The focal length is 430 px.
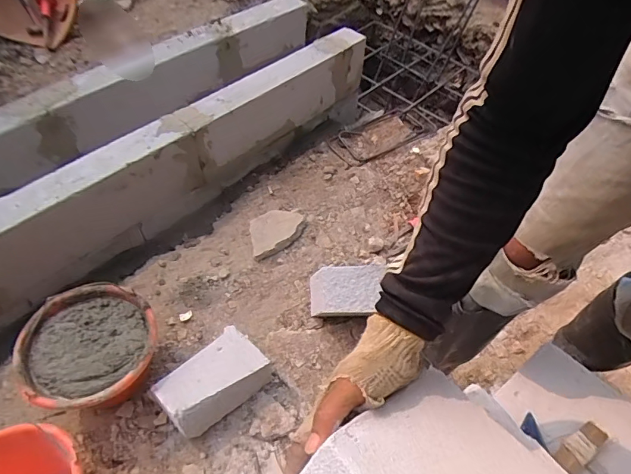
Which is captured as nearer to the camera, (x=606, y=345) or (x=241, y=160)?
(x=606, y=345)

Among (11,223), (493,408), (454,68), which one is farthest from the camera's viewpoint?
(454,68)

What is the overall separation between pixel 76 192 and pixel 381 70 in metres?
1.893

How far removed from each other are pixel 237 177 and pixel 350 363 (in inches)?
42.20

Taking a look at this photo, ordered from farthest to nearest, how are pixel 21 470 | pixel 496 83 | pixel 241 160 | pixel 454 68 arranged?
pixel 454 68, pixel 241 160, pixel 21 470, pixel 496 83

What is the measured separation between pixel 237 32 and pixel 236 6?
741mm

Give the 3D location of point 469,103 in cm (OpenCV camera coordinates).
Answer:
(13.3, -11.5, 37.1)

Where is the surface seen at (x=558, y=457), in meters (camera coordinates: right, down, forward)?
(0.331, 0.300, 0.585)

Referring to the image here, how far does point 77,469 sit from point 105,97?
974mm

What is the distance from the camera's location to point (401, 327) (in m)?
0.393

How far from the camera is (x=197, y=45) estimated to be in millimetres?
1389

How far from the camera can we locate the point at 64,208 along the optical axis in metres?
1.000

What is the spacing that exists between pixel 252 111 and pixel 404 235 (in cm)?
57.3

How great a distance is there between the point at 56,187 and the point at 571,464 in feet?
3.639

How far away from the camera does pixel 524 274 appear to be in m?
0.561

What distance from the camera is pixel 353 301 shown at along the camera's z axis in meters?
0.904

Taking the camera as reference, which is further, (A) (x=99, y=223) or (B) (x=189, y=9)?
(B) (x=189, y=9)

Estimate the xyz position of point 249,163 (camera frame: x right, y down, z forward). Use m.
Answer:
(-0.211, -0.236, 1.376)

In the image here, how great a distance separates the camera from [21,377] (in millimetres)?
768

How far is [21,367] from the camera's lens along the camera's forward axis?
0.779 metres

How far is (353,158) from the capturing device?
1416mm

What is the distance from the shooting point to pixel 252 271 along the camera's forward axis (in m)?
1.100

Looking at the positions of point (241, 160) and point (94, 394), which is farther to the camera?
point (241, 160)
